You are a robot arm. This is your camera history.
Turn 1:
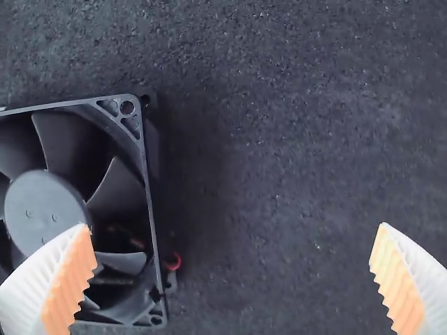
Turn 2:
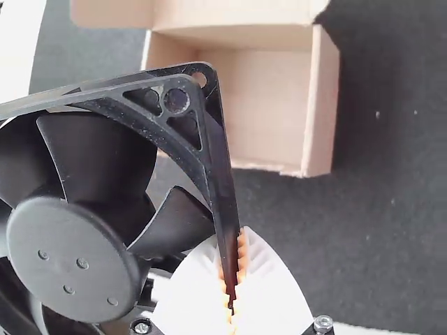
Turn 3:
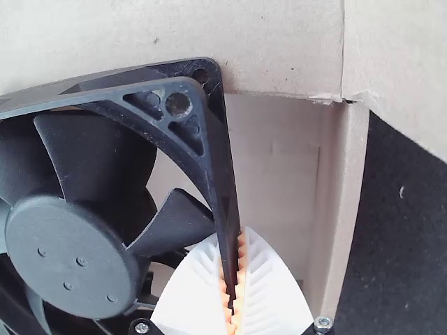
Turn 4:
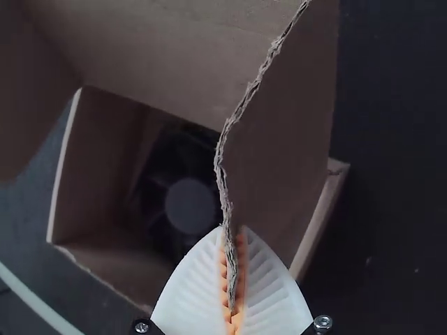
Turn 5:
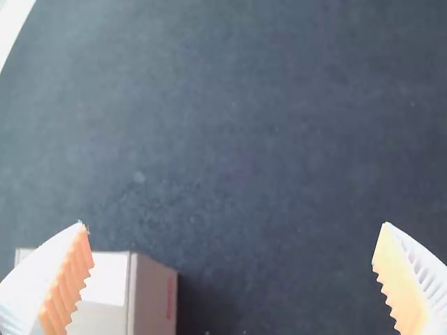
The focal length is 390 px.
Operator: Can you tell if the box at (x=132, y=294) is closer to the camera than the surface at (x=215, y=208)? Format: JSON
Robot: {"estimate": true}
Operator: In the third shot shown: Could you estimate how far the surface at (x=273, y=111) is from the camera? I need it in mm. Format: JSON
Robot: {"estimate_mm": 192}
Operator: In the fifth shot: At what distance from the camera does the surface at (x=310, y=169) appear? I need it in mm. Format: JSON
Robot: {"estimate_mm": 404}
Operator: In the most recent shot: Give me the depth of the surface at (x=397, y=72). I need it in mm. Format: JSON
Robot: {"estimate_mm": 410}
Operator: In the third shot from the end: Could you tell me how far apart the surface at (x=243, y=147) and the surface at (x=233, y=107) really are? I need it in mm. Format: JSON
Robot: {"estimate_mm": 22}
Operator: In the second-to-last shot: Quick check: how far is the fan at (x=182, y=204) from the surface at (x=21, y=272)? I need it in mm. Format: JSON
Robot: {"estimate_mm": 295}
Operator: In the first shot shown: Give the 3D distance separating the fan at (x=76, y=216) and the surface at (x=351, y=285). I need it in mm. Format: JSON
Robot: {"estimate_mm": 129}
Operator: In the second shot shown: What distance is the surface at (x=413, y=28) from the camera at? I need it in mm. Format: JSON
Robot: {"estimate_mm": 320}
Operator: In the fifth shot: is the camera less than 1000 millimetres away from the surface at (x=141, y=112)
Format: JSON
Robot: {"estimate": true}
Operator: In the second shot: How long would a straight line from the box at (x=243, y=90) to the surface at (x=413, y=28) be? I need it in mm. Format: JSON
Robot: {"estimate_mm": 201}
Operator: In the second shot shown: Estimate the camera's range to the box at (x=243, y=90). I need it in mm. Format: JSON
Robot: {"estimate_mm": 405}
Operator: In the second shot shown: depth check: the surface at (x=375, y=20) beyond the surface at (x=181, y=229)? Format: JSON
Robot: {"estimate": true}
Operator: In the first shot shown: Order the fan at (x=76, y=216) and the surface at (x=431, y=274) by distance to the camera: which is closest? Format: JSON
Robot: {"estimate": "surface at (x=431, y=274)"}
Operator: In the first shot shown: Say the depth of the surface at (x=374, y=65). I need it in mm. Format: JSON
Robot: {"estimate_mm": 143}
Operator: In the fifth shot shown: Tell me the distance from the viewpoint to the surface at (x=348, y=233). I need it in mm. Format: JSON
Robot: {"estimate_mm": 365}
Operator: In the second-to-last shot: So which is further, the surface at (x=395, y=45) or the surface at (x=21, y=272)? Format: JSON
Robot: {"estimate": "surface at (x=21, y=272)"}
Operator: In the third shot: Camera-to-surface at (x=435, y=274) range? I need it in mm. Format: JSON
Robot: {"estimate_mm": 206}
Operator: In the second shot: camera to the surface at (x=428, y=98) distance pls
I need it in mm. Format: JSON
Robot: {"estimate_mm": 318}
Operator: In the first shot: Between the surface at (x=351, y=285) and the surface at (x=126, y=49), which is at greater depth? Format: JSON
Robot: {"estimate": "surface at (x=351, y=285)"}
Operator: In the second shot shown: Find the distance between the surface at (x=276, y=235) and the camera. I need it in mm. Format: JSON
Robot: {"estimate_mm": 396}
